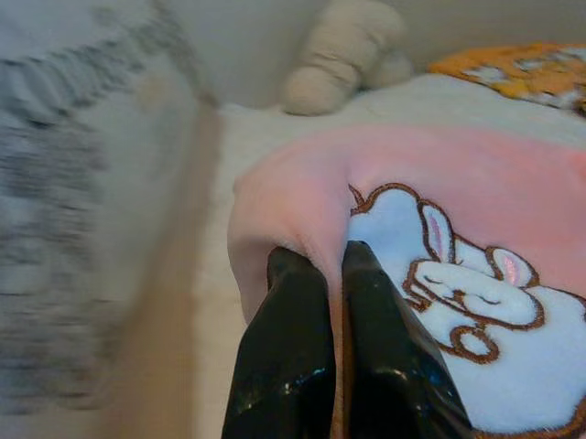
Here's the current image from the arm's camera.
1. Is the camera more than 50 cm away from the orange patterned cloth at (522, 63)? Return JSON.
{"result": true}
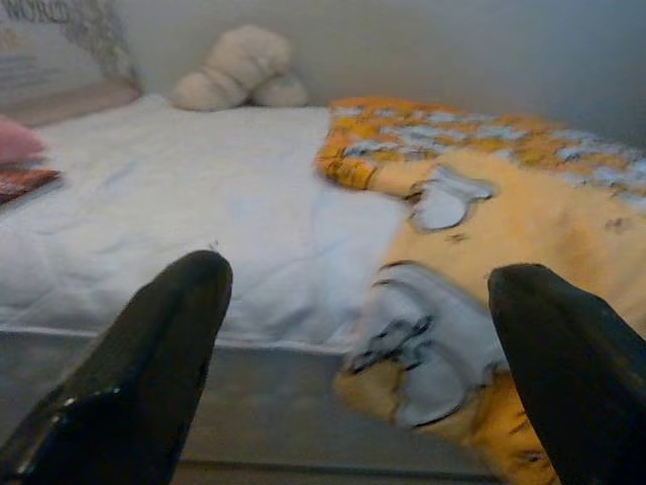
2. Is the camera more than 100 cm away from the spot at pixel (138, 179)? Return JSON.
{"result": false}
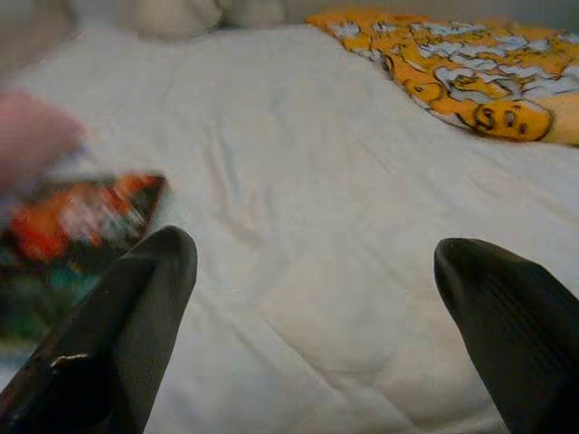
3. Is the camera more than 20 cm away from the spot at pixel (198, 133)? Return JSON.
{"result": true}
